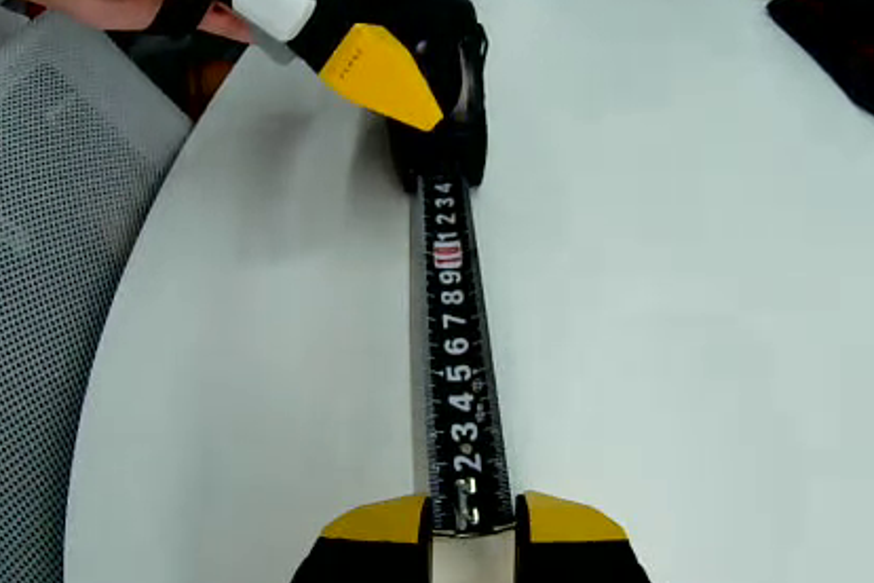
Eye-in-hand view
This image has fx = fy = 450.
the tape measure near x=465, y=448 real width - 2 centimetres
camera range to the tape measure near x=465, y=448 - 12 centimetres
